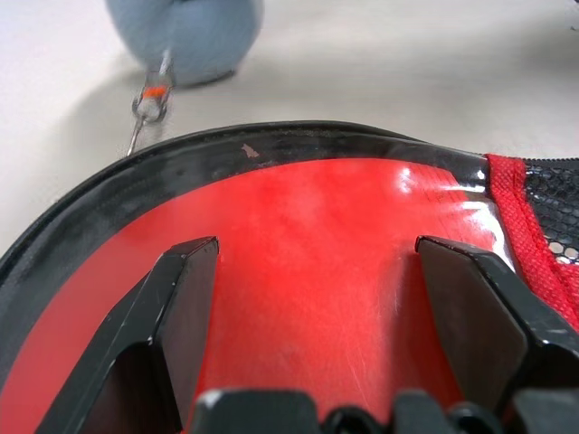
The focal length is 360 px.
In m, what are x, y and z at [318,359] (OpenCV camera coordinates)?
(0.008, 0.036, 0.091)

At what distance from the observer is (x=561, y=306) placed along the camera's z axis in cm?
9.4

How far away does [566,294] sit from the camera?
0.096m

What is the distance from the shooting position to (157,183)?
12.7cm

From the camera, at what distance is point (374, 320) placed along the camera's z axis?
9.7cm

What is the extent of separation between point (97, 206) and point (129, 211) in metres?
0.011

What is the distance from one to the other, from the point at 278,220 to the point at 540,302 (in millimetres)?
73

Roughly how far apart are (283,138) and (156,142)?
5.3cm

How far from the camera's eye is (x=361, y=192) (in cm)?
12.2

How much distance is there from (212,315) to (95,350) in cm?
4.3

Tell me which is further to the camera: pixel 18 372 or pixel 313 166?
pixel 313 166

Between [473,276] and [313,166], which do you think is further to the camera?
[313,166]

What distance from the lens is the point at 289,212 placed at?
11.8 cm

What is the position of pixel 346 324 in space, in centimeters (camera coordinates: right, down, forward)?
(1.5, 2.9, 9.6)

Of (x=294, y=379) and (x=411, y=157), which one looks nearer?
(x=294, y=379)

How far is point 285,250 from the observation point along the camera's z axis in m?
0.110

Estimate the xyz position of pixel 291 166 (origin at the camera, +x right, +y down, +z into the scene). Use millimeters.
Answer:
(1, -19, 129)

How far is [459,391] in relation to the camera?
8.3 cm

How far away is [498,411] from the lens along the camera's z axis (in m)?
0.066

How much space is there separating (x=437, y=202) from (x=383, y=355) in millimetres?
55

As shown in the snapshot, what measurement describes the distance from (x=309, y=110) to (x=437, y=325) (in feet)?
0.352
